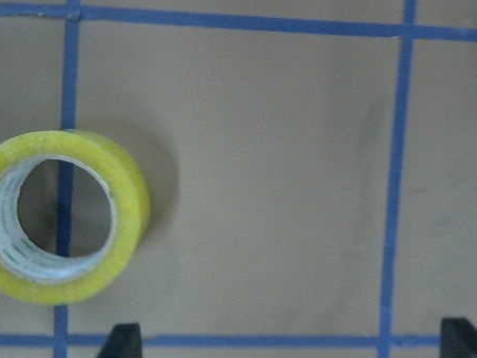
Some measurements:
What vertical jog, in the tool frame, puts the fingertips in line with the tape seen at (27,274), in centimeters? The gripper should go 3.4 centimeters down.
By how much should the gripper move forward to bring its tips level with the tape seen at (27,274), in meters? About 0.149 meters.
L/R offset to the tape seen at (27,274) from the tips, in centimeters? Maybe 15.6 centimeters left.
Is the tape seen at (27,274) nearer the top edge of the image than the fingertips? Yes.
